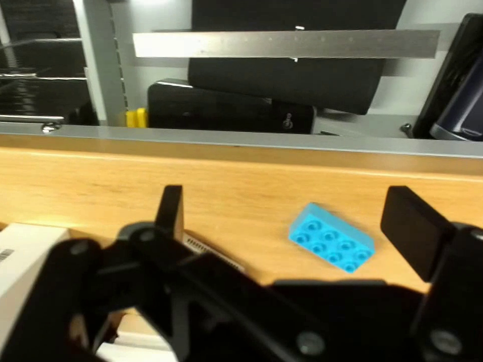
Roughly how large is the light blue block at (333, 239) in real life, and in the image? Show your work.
Real size ≈ 6.7 cm
Opposite edges: (297, 218), (367, 259)
Size in pixels = √((367 - 297)² + (259 - 218)²) = 81 px
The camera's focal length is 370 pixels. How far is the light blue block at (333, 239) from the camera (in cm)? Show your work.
Depth = focal length · real size / size in pixels = 370 · 6.7 / 81 = 30.6 cm
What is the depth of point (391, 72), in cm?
40.6
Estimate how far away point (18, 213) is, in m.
0.41
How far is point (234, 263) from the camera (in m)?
0.37
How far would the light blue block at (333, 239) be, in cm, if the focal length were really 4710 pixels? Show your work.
Depth = focal length · real size / size in pixels = 4710 · 6.7 / 81 = 389.6 cm
